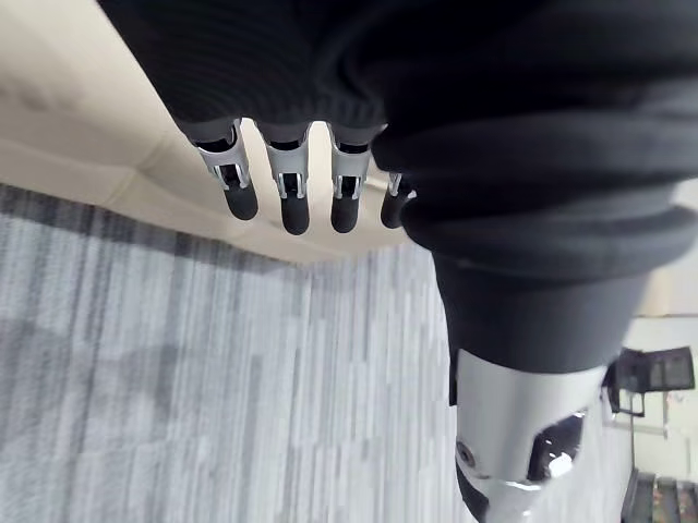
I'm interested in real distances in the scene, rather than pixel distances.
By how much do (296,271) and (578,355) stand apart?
789 mm

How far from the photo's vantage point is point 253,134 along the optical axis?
0.34 meters

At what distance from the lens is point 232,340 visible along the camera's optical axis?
2.297 ft

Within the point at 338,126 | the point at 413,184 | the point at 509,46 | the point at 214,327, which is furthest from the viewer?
the point at 214,327

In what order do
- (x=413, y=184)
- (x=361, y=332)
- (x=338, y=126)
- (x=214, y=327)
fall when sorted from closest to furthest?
(x=413, y=184), (x=338, y=126), (x=214, y=327), (x=361, y=332)

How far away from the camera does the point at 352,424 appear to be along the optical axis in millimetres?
909

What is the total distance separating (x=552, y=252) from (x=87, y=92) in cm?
30.0

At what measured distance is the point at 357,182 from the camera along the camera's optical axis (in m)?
0.16

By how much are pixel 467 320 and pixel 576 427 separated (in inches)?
1.70

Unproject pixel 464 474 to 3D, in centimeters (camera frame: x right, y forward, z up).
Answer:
(3.5, 10.8, -6.6)

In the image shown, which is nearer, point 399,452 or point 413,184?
point 413,184

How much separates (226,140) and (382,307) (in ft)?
2.96

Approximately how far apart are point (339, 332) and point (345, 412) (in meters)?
0.22

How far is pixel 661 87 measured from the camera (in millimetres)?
40

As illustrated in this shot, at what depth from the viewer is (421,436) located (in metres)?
1.08

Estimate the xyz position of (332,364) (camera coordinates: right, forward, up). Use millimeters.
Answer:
(-69, 878, -248)

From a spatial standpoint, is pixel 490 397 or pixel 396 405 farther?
pixel 396 405

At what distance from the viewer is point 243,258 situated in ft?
2.44

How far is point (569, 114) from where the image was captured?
43mm

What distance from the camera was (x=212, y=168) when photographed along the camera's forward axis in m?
0.14

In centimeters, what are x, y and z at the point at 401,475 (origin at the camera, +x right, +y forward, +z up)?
(13.4, 100.6, -62.3)

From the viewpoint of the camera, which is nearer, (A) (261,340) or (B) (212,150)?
(B) (212,150)

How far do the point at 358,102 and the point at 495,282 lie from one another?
0.05 m
